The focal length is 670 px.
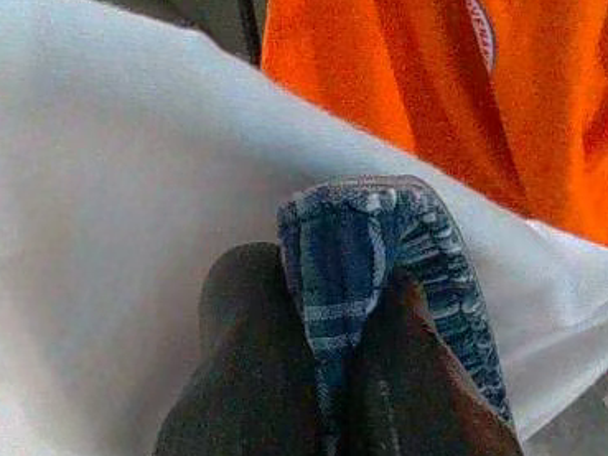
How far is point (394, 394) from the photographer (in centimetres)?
6.4

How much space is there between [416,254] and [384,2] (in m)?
0.330

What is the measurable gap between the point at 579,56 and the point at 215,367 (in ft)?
1.029

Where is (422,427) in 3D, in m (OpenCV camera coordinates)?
(0.011, 0.018, 0.061)

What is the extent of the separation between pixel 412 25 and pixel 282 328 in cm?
35.0

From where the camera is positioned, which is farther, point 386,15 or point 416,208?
point 386,15

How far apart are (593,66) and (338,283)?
31.6cm

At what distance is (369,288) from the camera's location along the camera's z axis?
0.073 metres

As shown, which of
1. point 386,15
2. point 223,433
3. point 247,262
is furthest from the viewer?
point 386,15

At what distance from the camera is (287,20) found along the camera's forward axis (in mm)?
404

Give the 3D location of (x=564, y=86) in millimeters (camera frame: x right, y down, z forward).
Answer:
(128, -70, 342)

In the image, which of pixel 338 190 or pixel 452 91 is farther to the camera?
pixel 452 91

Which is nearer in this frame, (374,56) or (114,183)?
(114,183)

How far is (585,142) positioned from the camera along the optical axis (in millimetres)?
367

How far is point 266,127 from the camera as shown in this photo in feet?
0.287

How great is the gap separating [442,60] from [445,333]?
0.324 meters

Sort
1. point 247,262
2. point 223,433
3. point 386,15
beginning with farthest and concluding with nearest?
point 386,15, point 247,262, point 223,433

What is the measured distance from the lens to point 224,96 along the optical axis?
0.085m

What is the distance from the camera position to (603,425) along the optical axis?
2.742 ft

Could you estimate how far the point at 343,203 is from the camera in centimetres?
7.2

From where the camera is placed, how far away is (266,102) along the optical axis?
0.283ft

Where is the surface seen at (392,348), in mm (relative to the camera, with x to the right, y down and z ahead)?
(9, 12, 68)
